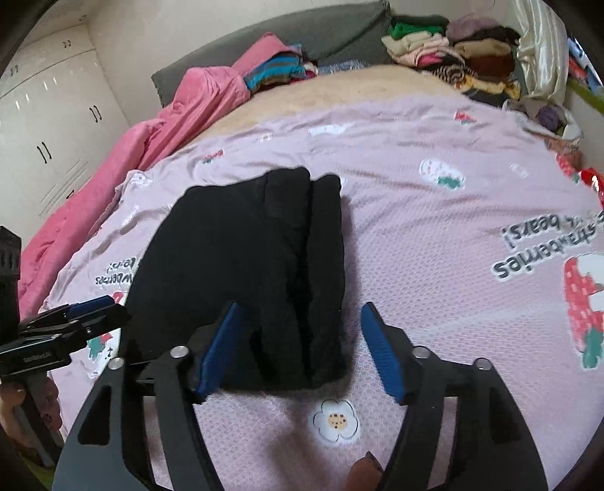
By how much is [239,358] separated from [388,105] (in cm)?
56.3

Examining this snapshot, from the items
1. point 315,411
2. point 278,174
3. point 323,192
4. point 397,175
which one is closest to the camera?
point 315,411

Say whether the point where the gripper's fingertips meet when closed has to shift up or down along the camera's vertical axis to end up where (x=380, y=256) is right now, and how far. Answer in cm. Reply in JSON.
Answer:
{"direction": "up", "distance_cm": 2.9}

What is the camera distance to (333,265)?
0.522ft

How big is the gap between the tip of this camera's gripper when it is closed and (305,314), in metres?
0.008

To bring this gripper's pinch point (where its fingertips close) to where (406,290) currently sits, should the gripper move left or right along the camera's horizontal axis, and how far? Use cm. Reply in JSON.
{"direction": "right", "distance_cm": 8.2}

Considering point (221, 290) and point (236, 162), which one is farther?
point (236, 162)

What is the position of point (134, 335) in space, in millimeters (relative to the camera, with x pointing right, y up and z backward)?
(-132, -69, -141)

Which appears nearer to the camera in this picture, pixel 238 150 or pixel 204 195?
pixel 204 195

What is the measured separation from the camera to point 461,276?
15.6cm

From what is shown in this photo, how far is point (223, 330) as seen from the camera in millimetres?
86

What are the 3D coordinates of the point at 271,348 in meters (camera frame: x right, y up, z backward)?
(-0.016, -0.056, -0.122)

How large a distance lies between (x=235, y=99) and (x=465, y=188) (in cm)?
126.3

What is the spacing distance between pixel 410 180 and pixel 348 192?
8.0cm

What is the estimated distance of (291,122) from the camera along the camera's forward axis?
49.9cm

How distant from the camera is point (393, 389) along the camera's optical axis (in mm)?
64

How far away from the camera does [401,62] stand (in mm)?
1075

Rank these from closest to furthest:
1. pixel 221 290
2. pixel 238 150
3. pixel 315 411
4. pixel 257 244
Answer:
pixel 315 411 < pixel 221 290 < pixel 257 244 < pixel 238 150

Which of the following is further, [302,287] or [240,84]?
[240,84]

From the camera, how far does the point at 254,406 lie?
0.442 feet

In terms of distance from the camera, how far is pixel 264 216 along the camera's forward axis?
0.199 metres

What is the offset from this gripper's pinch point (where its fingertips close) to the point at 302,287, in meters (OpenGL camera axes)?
(0.000, 0.011, -0.019)

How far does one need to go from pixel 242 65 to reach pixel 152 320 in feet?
5.637

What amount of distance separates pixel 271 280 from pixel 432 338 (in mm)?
119

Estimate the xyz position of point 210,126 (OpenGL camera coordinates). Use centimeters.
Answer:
(-43.1, 58.2, -93.8)

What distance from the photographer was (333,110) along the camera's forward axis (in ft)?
1.509

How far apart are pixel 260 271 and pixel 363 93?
0.799 m
